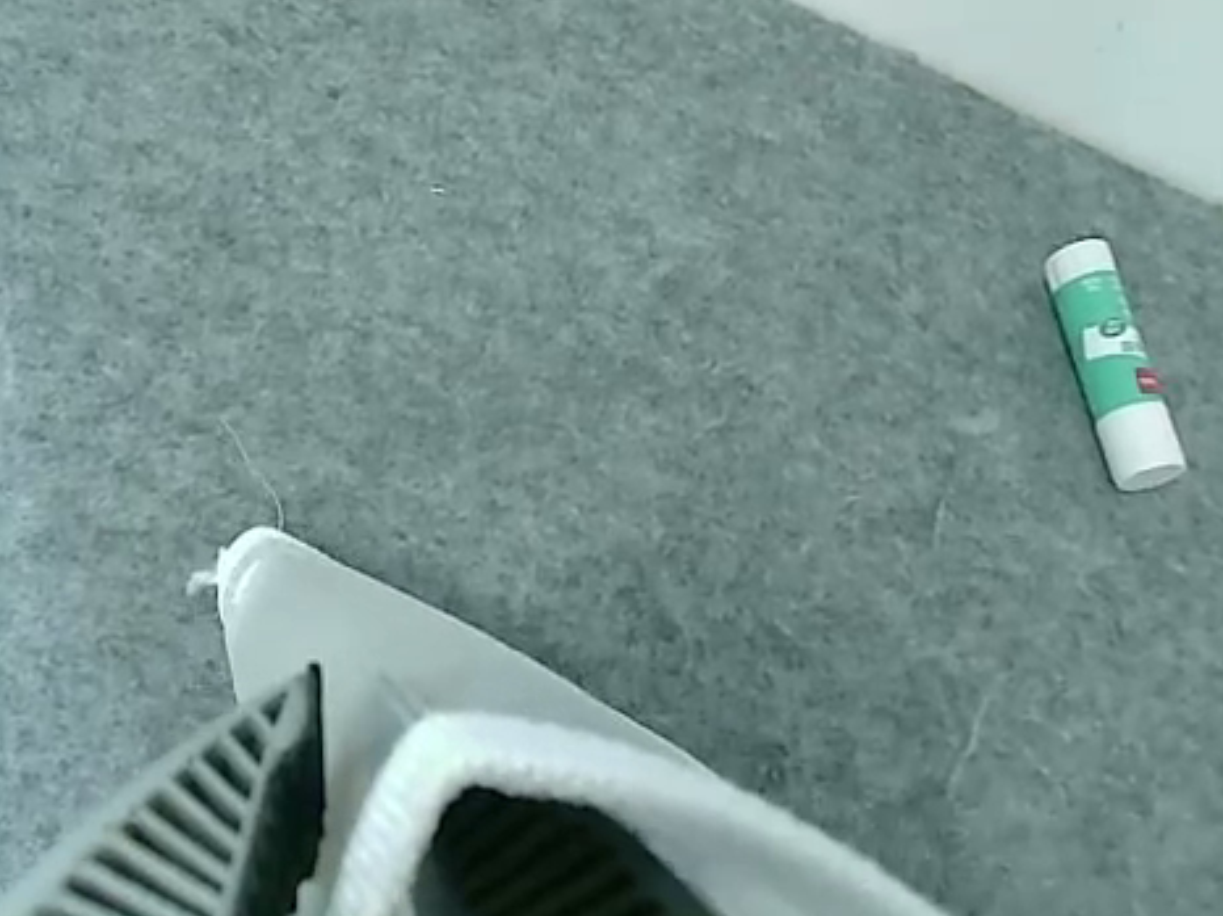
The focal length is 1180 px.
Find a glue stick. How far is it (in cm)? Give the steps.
Location: (1114, 360)
Endpoints: (1072, 241), (1153, 485)
Apparent size = √((1153 − 1072)² + (485 − 241)²) = 257 px
True size ≈ 9.3 cm
Depth = focal length × true size / apparent size = 1180 × 9.3 / 257 = 42.7 cm
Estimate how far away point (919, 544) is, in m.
0.378
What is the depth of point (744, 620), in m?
0.356
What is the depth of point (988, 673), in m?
0.364
